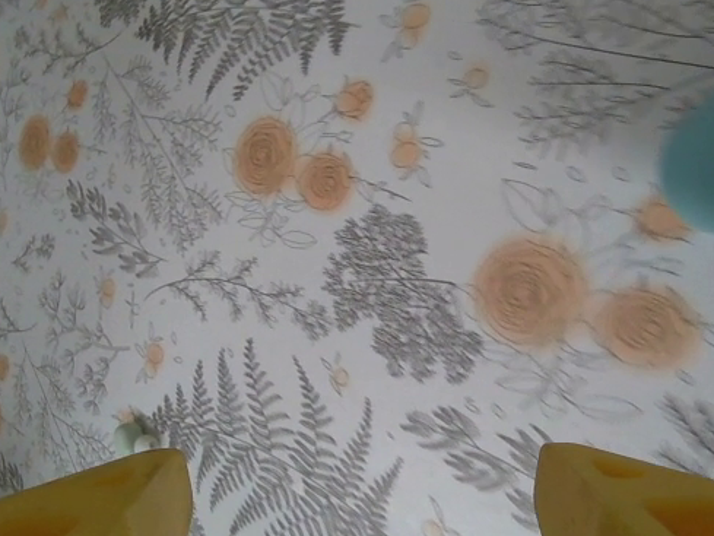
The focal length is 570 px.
Going by depth from the camera, is the spot at pixel <647, 269> the nearer one relative to the spot at pixel <114, 466>?
Answer: No
From the camera's viewpoint, is the spot at pixel <314, 273> closer in than the spot at pixel <612, 29>?
Answer: No
Say the depth of the spot at pixel <244, 469>.
Answer: 28.6 cm
